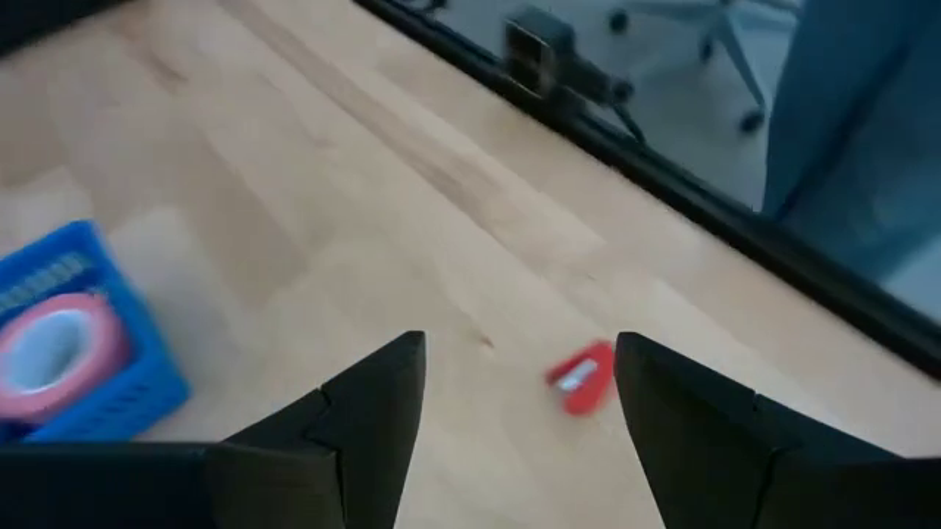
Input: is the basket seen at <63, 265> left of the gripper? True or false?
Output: true
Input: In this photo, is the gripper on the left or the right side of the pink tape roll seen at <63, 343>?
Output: right
